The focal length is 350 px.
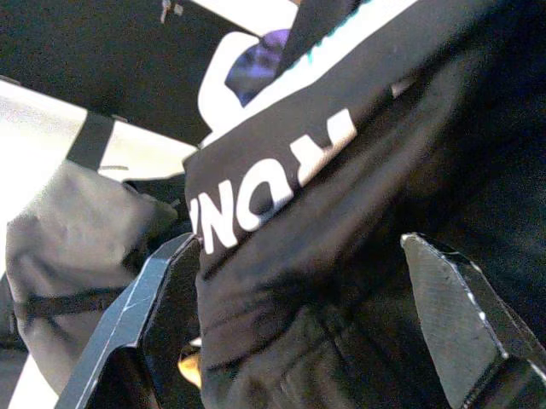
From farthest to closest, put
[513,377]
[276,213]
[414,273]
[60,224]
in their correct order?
1. [60,224]
2. [276,213]
3. [414,273]
4. [513,377]

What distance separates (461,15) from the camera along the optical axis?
9.4 centimetres

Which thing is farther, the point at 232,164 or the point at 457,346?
the point at 232,164

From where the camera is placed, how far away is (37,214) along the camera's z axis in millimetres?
302

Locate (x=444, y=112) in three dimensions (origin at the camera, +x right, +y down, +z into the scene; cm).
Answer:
(5.2, -2.8, 10.6)

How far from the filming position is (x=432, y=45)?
0.327 ft

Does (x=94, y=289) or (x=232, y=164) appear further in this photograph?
(x=94, y=289)

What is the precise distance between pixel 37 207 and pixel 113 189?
6.9cm

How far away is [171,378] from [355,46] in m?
0.114

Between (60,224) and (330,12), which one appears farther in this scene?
(60,224)

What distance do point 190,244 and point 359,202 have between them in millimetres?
60

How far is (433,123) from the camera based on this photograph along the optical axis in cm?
10.8

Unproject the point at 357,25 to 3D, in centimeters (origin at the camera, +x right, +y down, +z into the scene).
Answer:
(2.9, -6.1, 11.9)

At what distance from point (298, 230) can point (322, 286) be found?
0.081 ft

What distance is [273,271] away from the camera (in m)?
0.142

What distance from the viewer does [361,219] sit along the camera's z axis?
122mm

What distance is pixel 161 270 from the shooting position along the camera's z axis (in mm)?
86

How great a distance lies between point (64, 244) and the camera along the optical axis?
31.4 centimetres

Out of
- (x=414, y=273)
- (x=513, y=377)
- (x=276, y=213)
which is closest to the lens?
(x=513, y=377)

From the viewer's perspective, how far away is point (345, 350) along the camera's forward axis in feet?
0.416

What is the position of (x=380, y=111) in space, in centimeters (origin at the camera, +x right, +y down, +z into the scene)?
(3.6, -3.1, 11.5)

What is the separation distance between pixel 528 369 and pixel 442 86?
7.8 centimetres
